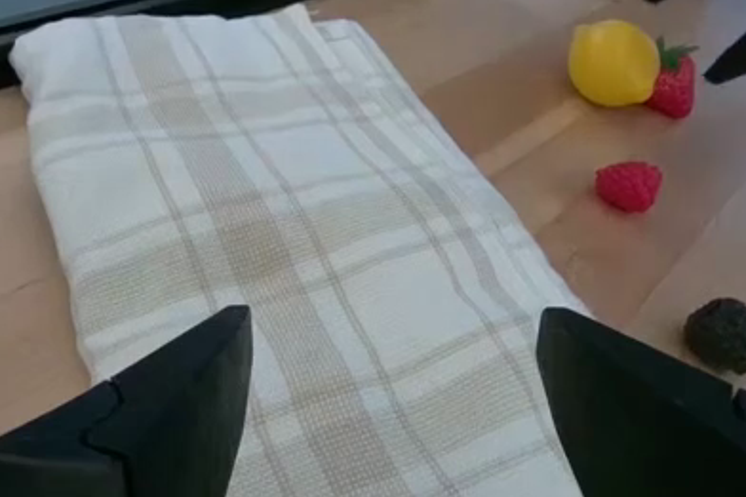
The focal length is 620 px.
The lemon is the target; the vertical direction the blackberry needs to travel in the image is up.
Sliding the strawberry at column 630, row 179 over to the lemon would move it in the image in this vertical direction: up.
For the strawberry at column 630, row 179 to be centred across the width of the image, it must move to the left.
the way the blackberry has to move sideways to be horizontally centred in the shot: left.
